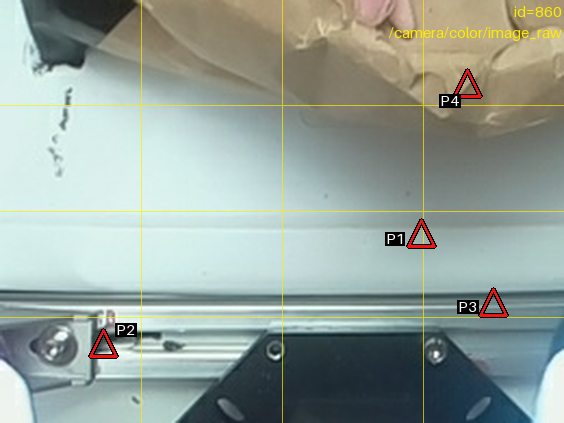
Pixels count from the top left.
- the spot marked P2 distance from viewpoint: 11.6 inches.
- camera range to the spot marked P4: 6.9 inches.
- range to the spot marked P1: 11.5 inches.
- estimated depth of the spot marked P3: 11.6 inches.
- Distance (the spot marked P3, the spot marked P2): 6.2 inches.
